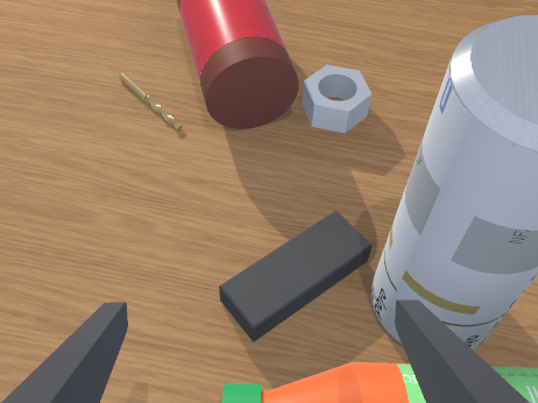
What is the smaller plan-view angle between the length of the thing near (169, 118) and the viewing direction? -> 44°.
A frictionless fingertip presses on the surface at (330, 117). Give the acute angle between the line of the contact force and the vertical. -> 90°.
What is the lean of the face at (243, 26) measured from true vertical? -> 87°.
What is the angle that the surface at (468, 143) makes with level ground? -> 90°.
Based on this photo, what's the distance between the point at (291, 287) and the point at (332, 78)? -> 132 mm.
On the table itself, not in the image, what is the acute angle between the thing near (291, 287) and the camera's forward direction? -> 50°.
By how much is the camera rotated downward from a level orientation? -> 54°.
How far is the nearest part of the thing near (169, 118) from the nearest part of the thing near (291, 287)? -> 97 mm.
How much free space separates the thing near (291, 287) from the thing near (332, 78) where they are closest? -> 62 mm.
